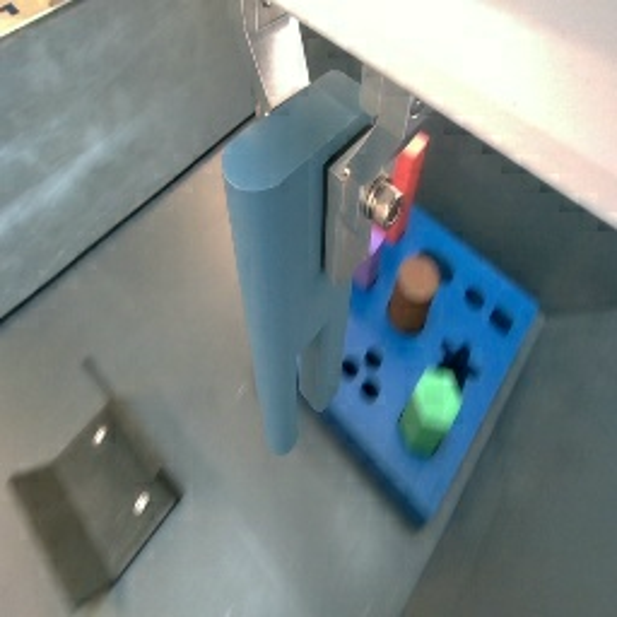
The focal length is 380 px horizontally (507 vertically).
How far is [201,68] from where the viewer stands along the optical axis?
0.58 m

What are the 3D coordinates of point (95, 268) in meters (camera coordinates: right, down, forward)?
(-0.275, -0.040, 0.498)

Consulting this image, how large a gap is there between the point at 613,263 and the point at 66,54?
2.252 ft

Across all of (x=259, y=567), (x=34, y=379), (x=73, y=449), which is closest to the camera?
(x=259, y=567)

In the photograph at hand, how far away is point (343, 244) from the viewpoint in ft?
0.44

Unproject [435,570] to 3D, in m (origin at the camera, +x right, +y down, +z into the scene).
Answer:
(0.122, 0.179, 0.341)

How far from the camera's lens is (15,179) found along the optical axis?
0.46 m

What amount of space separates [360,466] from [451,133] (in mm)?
326

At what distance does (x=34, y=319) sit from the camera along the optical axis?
1.524ft

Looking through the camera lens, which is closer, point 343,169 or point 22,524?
point 343,169

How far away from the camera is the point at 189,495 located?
14.96 inches

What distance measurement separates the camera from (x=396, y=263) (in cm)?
44.1

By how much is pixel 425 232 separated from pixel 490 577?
282 millimetres

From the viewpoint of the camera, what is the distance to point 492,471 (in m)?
0.37

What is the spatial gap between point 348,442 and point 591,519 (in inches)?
7.91

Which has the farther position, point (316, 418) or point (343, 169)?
point (316, 418)

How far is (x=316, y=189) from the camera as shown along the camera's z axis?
0.12m

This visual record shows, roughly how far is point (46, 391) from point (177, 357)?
0.15m

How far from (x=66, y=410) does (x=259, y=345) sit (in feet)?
1.19

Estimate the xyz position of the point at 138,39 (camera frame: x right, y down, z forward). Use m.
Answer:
(-0.234, -0.290, 0.536)

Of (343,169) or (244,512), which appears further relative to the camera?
(244,512)

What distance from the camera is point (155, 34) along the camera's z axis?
21.55 inches

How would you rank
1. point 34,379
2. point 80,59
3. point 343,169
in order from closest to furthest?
point 343,169 < point 34,379 < point 80,59
